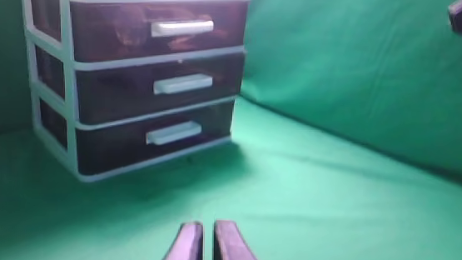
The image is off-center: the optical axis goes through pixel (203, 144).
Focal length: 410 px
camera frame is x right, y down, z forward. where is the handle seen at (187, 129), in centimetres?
(-2.8, -2.8, 75.0)
